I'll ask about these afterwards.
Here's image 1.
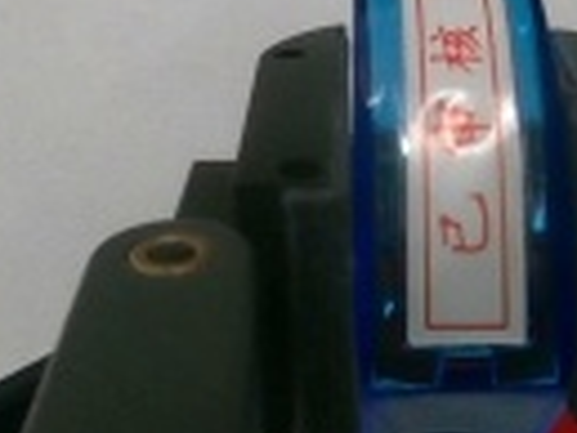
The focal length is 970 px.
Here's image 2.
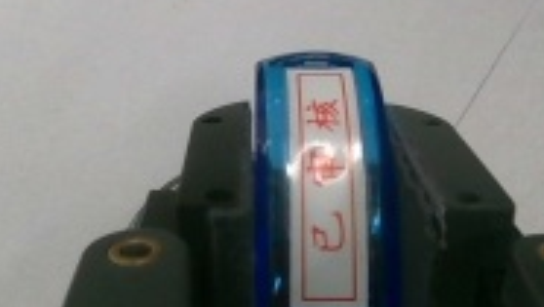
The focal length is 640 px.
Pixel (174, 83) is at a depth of 0.177 m.
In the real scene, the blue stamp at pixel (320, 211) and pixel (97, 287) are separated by 0.039 m, point to point.
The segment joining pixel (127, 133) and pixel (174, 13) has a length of 0.043 m.
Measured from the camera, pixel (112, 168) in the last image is 0.162 m away.
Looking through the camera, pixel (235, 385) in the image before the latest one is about 0.066 m away.
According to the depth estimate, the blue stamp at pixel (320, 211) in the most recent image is 0.098 m from the camera.
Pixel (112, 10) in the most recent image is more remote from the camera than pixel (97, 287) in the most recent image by 0.117 m.
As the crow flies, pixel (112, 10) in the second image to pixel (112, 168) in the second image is 0.052 m.
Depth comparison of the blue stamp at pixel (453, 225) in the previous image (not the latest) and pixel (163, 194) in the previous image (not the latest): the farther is pixel (163, 194) in the previous image (not the latest).
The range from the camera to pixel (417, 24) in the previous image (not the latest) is 0.102 m.
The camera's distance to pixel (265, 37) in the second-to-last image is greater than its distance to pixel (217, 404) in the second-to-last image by 0.109 m.
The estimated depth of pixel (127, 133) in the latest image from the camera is 0.168 m.
